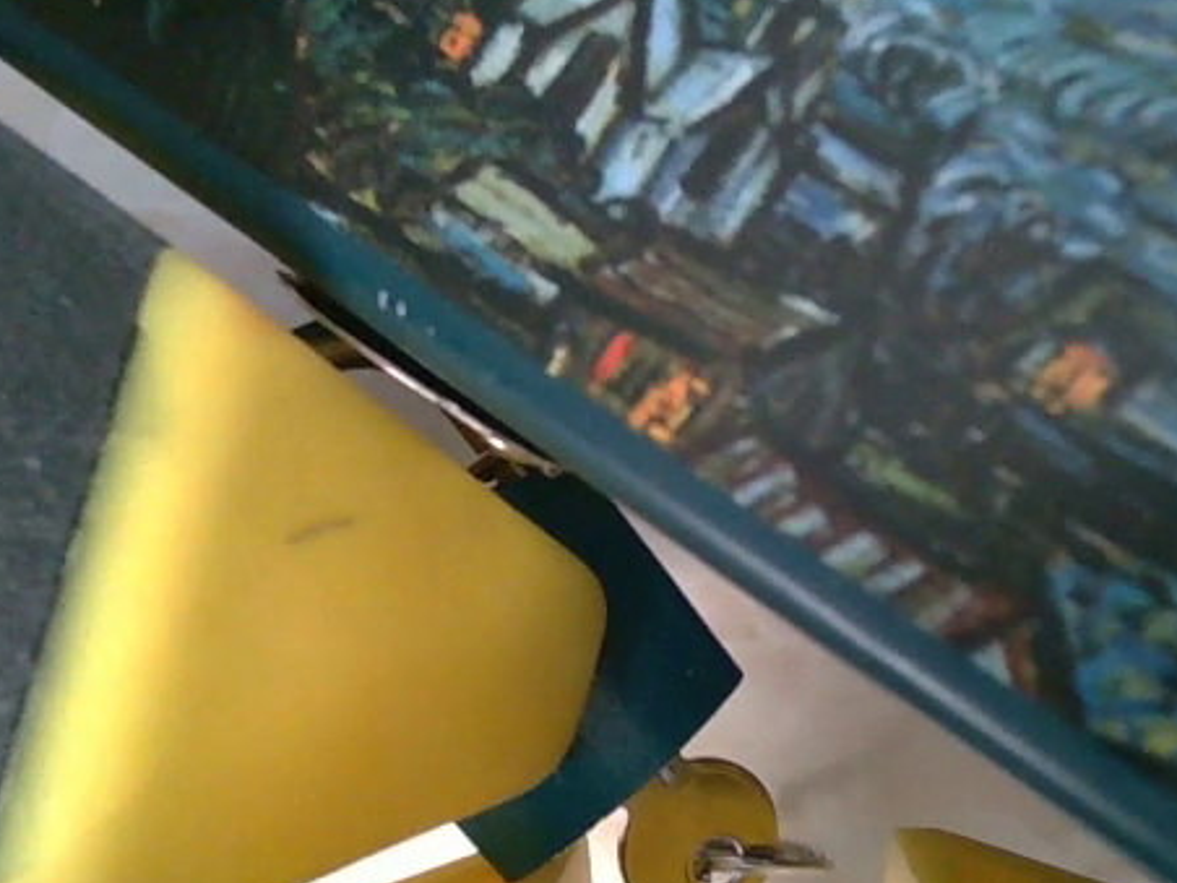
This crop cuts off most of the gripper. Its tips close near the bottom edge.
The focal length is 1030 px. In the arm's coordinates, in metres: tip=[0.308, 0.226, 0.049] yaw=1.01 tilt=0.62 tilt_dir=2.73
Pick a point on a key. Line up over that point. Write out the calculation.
Key: at (748, 858)
Spot straight below the gripper: (741, 875)
Error right in the image ≈ 0.001 m
Error up in the image ≈ 0.001 m
Image right, in the arm's axes = (cos(yaw), sin(yaw)) = (cos(1.01), sin(1.01)) = (0.532, 0.847)
Image up, in the arm's axes = (-sin(yaw), cos(yaw)) = (-0.847, 0.532)
Move = error right × image right + error up × image up = 0.001 × (0.532, 0.847) + 0.001 × (-0.847, 0.532) = (0.000, 0.001) m
New position = tip + move = (0.308, 0.226) + (0.000, 0.001) = (0.308, 0.227) m
Length of the move = √(0.000² + 0.001²) = 0.001 m
Lined up before the move (within 0.02 m)? 0.001 < 0.02, so yes
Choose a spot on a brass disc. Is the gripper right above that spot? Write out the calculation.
Brass disc: at (680, 842)
Spot straight below the gripper: (741, 875)
Error right in the image ≈ -0.005 m
Error up in the image ≈ 0.003 m
Image right, in the arm's axes = (cos(yaw), sin(yaw)) = (cos(1.01), sin(1.01)) = (0.532, 0.847)
Image up, in the arm's axes = (-sin(yaw), cos(yaw)) = (-0.847, 0.532)
Move = error right × image right + error up × image up = -0.005 × (0.532, 0.847) + 0.003 × (-0.847, 0.532) = (-0.005, -0.003) m
New position = tip + move = (0.308, 0.226) + (-0.005, -0.003) = (0.303, 0.223) m
Length of the move = √((-0.005)² + (-0.003)²) = 0.006 m
Lined up (within 0.02 m)? 0.006 < 0.02, so yes
